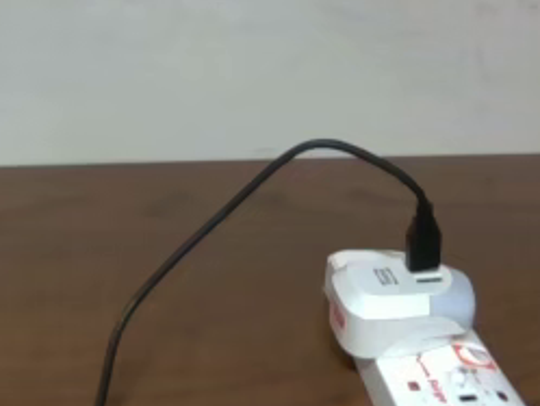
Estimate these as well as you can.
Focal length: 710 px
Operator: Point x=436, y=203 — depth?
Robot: 56.6 centimeters or so.
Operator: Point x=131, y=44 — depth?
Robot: 57.9 centimeters or so.
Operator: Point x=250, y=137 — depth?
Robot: 63.3 centimeters or so.
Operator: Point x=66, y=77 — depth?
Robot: 58.1 centimeters or so.
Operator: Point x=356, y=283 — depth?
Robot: 35.5 centimeters or so.
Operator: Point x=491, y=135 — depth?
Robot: 67.2 centimeters or so.
